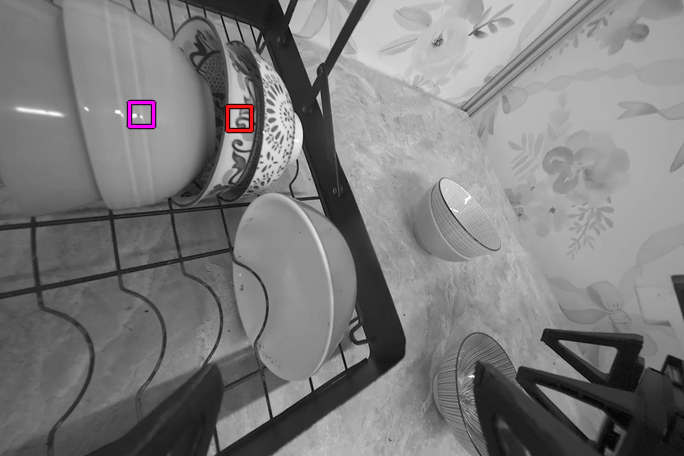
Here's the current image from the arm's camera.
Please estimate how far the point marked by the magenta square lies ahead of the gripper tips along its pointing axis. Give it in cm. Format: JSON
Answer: {"value_cm": 7.7}
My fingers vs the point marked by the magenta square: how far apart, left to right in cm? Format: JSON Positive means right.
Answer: {"right_cm": -10.3}
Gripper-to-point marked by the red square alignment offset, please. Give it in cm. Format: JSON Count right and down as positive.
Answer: {"right_cm": -6.7, "down_cm": -6.9}
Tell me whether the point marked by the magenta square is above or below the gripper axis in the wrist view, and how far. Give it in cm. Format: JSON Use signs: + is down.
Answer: {"down_cm": -7.4}
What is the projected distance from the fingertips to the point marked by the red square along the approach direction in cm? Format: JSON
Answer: {"value_cm": 10.9}
